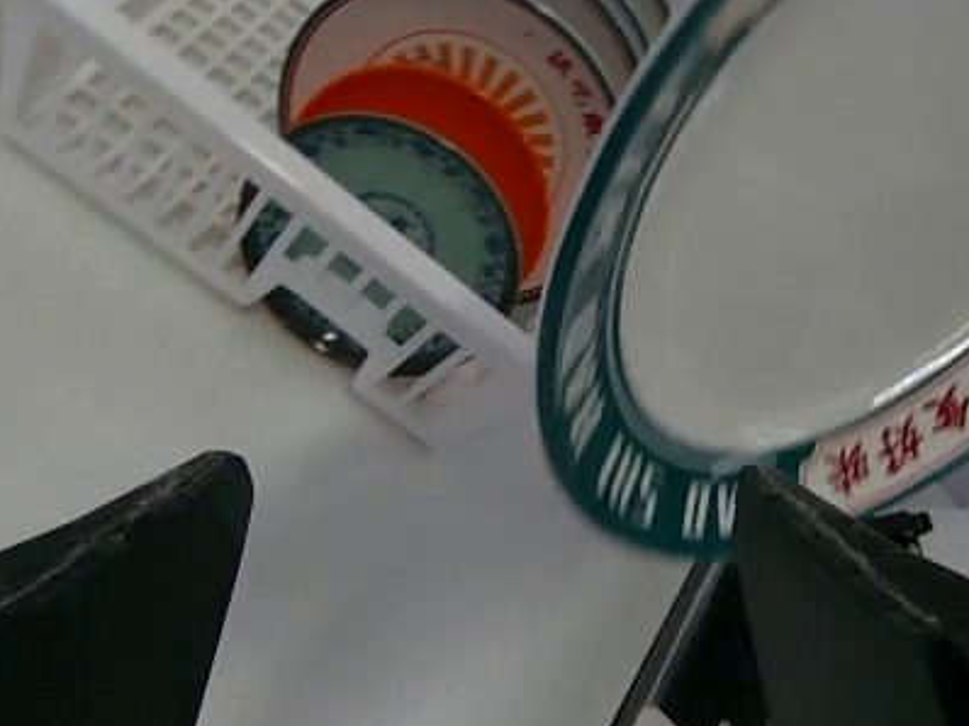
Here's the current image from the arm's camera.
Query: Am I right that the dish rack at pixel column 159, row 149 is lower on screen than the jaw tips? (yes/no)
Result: no
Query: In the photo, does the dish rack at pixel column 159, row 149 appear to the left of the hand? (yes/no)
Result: yes
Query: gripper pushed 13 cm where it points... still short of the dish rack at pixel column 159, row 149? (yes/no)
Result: yes
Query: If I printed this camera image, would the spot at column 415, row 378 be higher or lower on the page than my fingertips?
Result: higher
